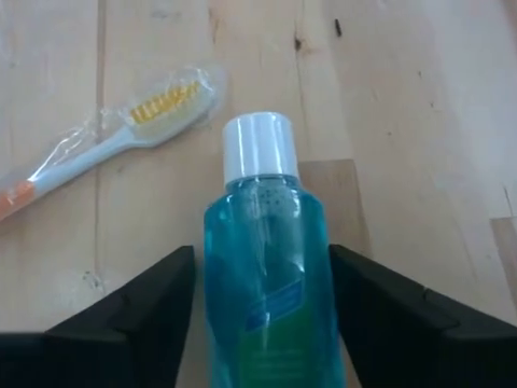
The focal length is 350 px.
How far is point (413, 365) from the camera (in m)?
0.062
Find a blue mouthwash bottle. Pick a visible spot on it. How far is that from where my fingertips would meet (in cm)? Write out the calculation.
Where the fingertips would meet: at (264, 258), depth: about 11.0 cm
Blue mouthwash bottle: at (264, 268), depth: about 8.7 cm
Ahead = object depth - fingertip depth = 8.7 - 11.0 = -2.3 cm
Right of the fingertips: about -0.2 cm
Down from the fingertips: about -0.1 cm
Straight-line distance = sqrt(ahead^2 + right^2 + down^2) = sqrt((-2.3)^2 + (-0.2)^2 + (-0.1)^2) = 2.3 cm
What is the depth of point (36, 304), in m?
0.105
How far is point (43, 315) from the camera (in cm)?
10.4
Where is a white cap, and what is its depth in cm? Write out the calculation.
Pixel: (257, 146)
Opposite edges: (223, 150), (293, 142)
Size in the image = sqrt((293 - 223)^2 + (150 - 142)^2) = 70 px
True size: about 2.1 cm
Distance = focal length * true size / size in the image = 350 * 2.1 / 70 = 10.5 cm
